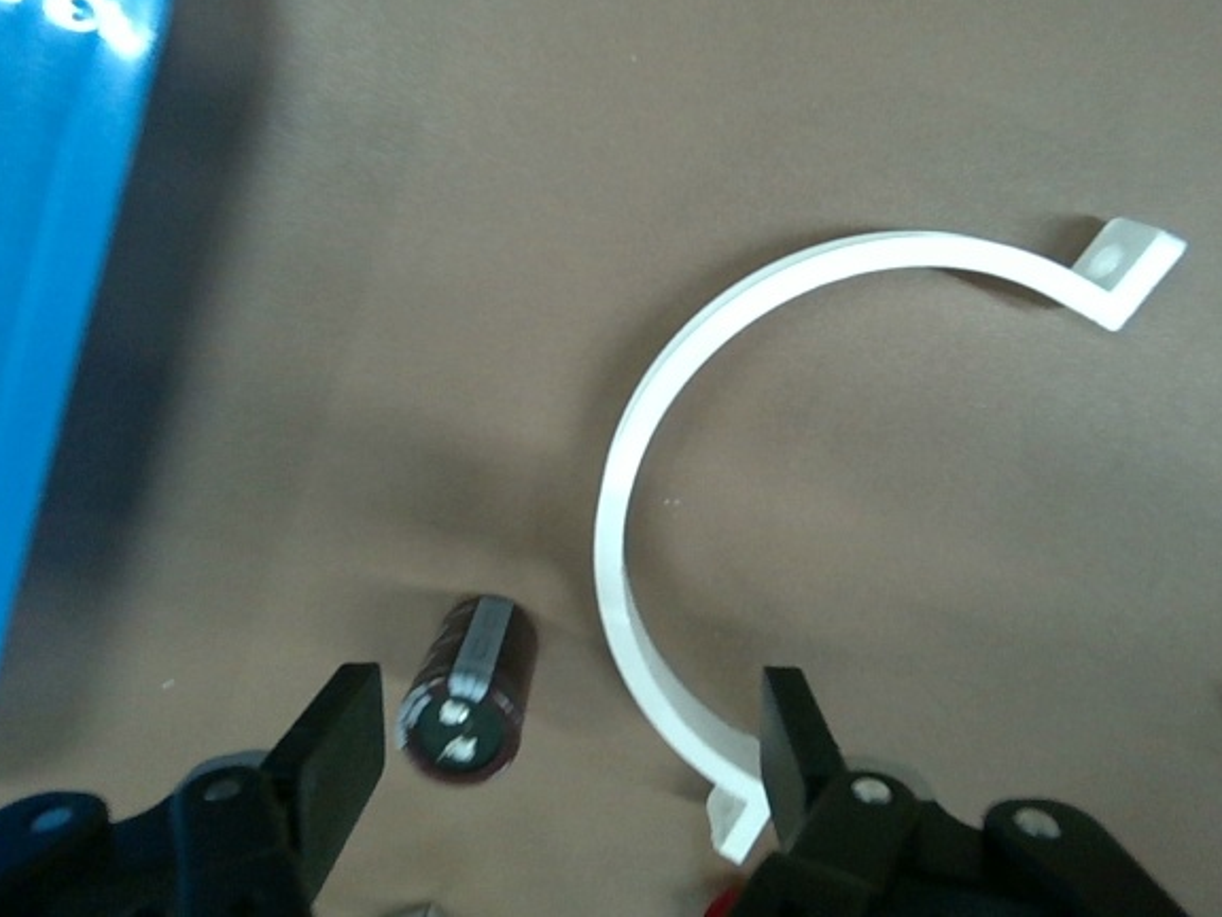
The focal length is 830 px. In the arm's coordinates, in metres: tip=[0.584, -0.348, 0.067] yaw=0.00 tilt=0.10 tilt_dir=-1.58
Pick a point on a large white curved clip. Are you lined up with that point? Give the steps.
Large white curved clip: pixel (612, 538)
Going straight down, the gripper lands at: (585, 589)
Gap right in the picture ≈ 0.008 m
Gap up in the picture ≈ 0.023 m
Picture right, in the arm's axes = (cos(yaw), sin(yaw)) = (cos(0.00), sin(0.00)) = (1.000, 0.000)
Picture up, in the arm's axes = (-sin(yaw), cos(yaw)) = (0.000, 1.000)
Move = gap right · picture right + gap up · picture up = 0.008 · (1.000, 0.000) + 0.023 · (0.000, 1.000) = (0.008, 0.023) m
New position = tip + move = (0.584, -0.348) + (0.008, 0.023) = (0.592, -0.325) m
Length of the move = √(0.008² + 0.023²) = 0.024 m
Lined up (within 0.02 m)? 0.024 ≥ 0.02, so no
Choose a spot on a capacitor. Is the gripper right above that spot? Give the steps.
Capacitor: pixel (469, 690)
Going straight down, the gripper lands at: (585, 589)
Gap right in the picture ≈ -0.026 m
Gap up in the picture ≈ -0.007 m
Picture right, in the arm's axes = (cos(yaw), sin(yaw)) = (cos(0.00), sin(0.00)) = (1.000, 0.000)
Picture up, in the arm's axes = (-sin(yaw), cos(yaw)) = (0.000, 1.000)
Move = gap right · picture right + gap up · picture up = -0.026 · (1.000, 0.000) + (-0.007) · (0.000, 1.000) = (-0.026, -0.007) m
New position = tip + move = (0.584, -0.348) + (-0.026, -0.007) = (0.558, -0.355) m
Length of the move = √((-0.026)² + (-0.007)²) = 0.027 m
Lined up (within 0.02 m)? 0.027 ≥ 0.02, so no
